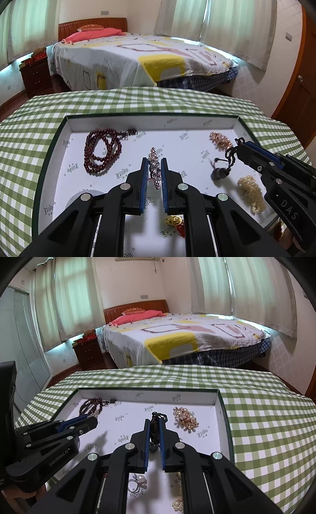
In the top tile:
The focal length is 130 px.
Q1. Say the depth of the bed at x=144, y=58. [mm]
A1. Looks like 347 mm.

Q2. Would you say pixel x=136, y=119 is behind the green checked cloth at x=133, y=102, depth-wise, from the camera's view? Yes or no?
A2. no

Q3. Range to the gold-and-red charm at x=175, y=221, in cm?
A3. Roughly 11.0 cm from the viewpoint.

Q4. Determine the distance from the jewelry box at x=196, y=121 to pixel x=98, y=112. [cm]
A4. Approximately 18.9 cm.

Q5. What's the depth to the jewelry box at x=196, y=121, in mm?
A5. Roughly 221 mm from the viewpoint.

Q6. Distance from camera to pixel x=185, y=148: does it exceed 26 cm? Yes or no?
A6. no

